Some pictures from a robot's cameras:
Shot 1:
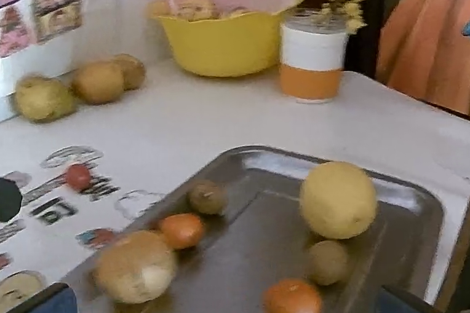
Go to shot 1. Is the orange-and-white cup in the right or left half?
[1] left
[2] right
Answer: 2
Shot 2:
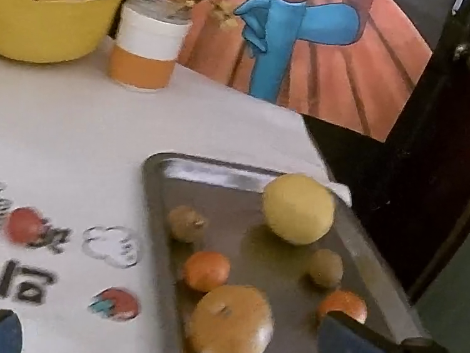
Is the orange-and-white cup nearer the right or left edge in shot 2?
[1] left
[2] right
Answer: 1
